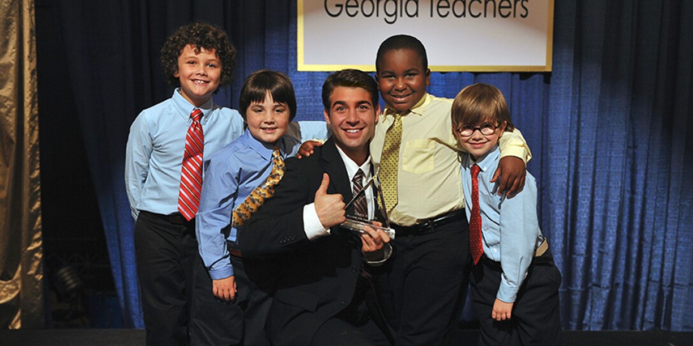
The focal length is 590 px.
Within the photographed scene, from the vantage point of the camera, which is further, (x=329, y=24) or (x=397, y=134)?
(x=329, y=24)

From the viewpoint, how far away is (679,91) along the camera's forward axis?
2.99m

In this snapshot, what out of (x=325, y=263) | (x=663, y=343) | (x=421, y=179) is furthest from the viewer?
(x=663, y=343)

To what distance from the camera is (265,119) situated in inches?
76.1

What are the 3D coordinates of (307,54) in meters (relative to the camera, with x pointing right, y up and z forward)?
(-0.20, 0.59, 2.93)

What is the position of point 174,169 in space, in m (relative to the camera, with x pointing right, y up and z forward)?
(-0.65, 0.02, 2.21)

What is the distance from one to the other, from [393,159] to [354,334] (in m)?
0.70

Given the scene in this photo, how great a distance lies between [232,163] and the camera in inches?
74.7

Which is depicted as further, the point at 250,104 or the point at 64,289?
the point at 64,289

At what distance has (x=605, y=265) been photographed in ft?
10.1

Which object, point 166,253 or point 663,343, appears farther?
point 663,343

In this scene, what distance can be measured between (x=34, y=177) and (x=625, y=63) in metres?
3.02

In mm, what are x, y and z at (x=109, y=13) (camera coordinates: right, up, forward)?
(-1170, 791, 2898)

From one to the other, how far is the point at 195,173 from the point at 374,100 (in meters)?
0.74

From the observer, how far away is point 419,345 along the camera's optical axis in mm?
2092

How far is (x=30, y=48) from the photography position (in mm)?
2836

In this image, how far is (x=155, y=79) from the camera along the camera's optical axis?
295cm

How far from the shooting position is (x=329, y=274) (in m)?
1.75

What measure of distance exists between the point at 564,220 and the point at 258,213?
191 centimetres

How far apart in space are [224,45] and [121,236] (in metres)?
1.29

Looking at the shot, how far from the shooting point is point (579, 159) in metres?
3.03

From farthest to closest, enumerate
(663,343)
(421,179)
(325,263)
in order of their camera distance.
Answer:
(663,343)
(421,179)
(325,263)

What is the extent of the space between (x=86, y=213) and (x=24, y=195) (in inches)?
16.9
